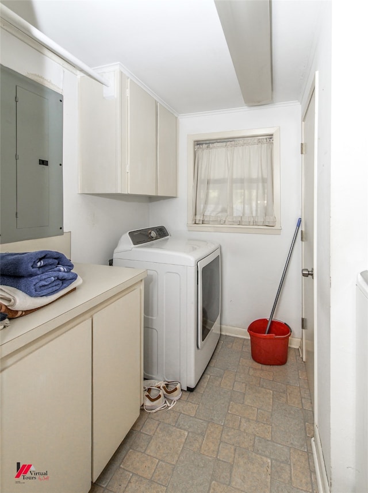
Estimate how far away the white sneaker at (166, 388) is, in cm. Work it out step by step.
Edges: (144, 388), (181, 391)
Actual size across the line of sight ≈ 27.5 cm
Size in the image = √((181 − 144)² + (391 − 388)²) = 37 px
Focal length ≈ 260 px
Distance = focal length × actual size ÷ size in the image = 260 × 27.5 ÷ 37 = 193.2 cm
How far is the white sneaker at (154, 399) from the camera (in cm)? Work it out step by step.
Edges: (153, 386), (153, 412)
Actual size across the line of sight ≈ 18.0 cm
Size in the image = 412 − 386 = 26 px
Distance = focal length × actual size ÷ size in the image = 260 × 18.0 ÷ 26 = 180.0 cm
